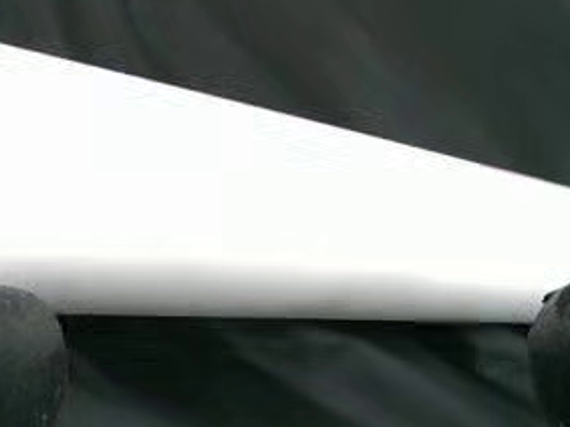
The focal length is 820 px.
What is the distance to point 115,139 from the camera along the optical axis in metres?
0.12

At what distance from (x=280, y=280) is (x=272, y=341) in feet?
0.10

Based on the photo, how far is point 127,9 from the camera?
0.742ft

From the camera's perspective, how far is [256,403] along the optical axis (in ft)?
0.53

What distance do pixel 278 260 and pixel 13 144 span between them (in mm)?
51

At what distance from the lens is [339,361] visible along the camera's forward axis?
17.7cm

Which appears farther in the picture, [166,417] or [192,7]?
[192,7]

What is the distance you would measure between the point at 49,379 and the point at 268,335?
8.5 cm

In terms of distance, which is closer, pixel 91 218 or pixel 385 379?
pixel 91 218

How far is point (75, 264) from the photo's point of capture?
12.1cm

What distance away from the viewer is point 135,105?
13.0 cm

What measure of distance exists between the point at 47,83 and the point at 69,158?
1.2cm

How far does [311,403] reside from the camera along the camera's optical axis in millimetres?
167

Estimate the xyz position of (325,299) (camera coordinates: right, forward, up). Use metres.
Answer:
(0.008, 0.157, -0.017)

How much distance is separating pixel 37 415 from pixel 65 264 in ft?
0.12

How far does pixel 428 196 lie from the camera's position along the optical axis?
6.62 inches

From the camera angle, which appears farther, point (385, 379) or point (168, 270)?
point (385, 379)

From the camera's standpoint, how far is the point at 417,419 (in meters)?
0.18

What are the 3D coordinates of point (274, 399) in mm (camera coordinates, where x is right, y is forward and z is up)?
(-2, 164, -38)

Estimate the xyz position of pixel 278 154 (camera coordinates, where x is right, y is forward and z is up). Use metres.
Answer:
(-0.001, 0.145, 0.010)

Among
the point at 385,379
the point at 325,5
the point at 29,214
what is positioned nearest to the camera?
the point at 29,214

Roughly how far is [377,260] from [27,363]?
0.287 ft

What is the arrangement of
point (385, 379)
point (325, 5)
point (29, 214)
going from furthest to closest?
point (325, 5) > point (385, 379) > point (29, 214)
